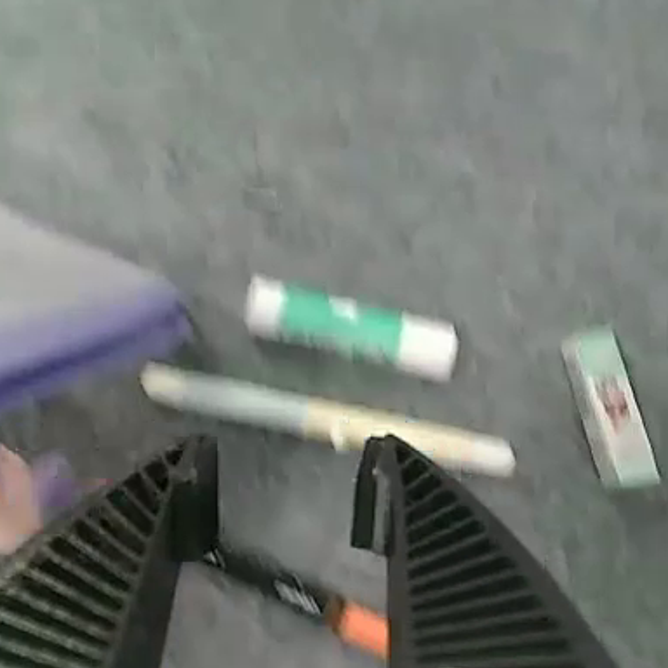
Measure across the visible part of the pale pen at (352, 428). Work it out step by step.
Physical size ≈ 14.9 cm
Edges: (140, 382), (516, 464)
Apparent size = sqrt((516 - 140)^2 + (464 - 382)^2) = 385 px
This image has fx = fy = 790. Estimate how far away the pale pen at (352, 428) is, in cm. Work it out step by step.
Distance = focal length * physical size / apparent size = 790 * 14.9 / 385 = 30.6 cm
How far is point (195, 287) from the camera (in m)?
0.330
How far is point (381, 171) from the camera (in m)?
0.345
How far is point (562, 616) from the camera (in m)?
0.087
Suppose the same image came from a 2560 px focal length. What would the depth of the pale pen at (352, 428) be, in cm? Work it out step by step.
Distance = focal length * physical size / apparent size = 2560 * 14.9 / 385 = 99.1 cm
